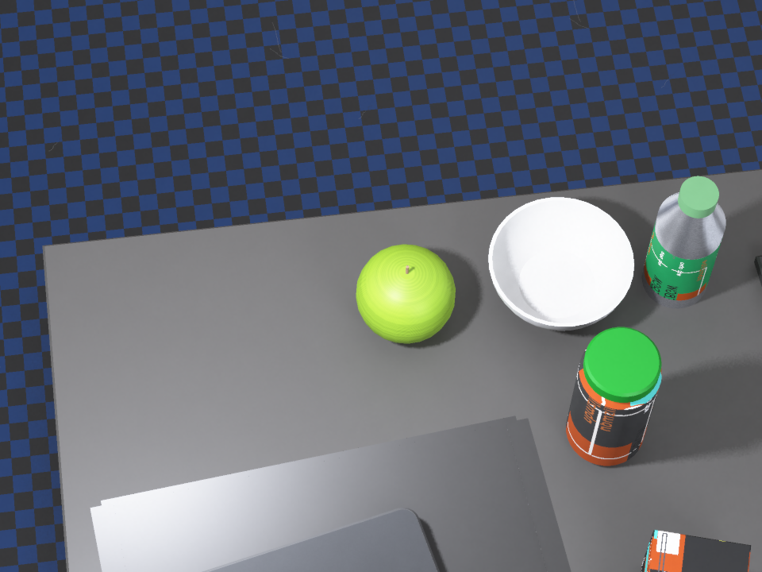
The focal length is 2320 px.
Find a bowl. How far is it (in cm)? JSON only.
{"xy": [560, 263], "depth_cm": 191.1}
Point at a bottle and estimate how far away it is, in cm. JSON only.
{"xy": [684, 245], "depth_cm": 180.7}
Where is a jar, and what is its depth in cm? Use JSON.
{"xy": [613, 396], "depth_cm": 171.8}
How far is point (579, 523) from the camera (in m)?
1.812
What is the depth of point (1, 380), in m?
2.773
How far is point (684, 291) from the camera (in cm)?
187.1
